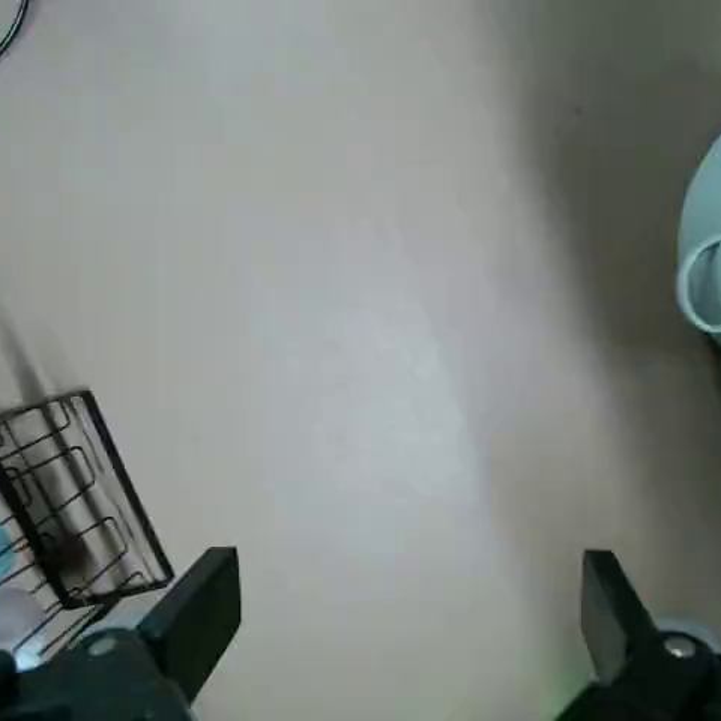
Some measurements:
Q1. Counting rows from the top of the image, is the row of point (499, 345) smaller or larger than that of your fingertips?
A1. Smaller.

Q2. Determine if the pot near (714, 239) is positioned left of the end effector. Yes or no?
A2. No.

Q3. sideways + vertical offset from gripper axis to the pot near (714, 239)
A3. Right: 19.4 cm / up: 10.9 cm.

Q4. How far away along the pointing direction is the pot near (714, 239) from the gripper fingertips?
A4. 27.4 cm.

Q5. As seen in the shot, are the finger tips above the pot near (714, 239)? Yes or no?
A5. No.

